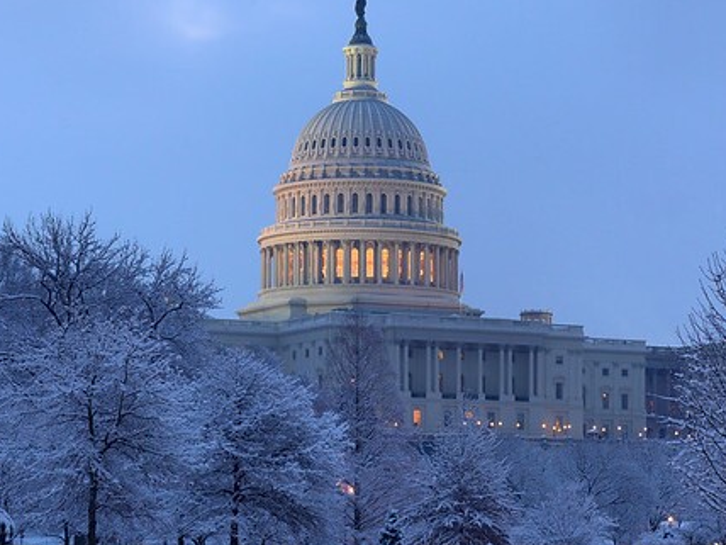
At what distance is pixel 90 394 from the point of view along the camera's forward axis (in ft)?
159

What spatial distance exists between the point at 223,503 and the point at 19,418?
623 cm

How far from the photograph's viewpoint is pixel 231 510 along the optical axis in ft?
178

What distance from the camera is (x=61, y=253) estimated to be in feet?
236

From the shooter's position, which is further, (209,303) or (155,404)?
(209,303)

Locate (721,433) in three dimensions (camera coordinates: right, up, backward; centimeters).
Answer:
(594, -267, -3472)

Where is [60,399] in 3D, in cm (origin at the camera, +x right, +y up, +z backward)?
(-701, -295, -4832)

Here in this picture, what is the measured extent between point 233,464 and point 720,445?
72.0ft

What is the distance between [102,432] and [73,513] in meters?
2.12

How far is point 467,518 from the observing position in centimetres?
7945

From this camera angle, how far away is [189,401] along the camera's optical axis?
172ft

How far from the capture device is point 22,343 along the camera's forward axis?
213 ft

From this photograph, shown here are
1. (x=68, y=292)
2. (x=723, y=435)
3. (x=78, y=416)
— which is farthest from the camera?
(x=68, y=292)

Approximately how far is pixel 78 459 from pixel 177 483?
18.8ft

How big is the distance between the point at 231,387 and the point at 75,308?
13583mm

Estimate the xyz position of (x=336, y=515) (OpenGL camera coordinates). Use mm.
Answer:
(-760, -7011, -60397)

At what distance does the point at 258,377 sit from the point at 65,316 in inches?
603

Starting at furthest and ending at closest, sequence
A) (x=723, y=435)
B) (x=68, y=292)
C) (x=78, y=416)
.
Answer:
(x=68, y=292) → (x=78, y=416) → (x=723, y=435)

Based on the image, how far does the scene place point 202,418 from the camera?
53982 millimetres

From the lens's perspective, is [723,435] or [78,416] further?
[78,416]

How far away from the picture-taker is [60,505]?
159 ft

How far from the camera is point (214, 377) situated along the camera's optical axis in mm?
56530
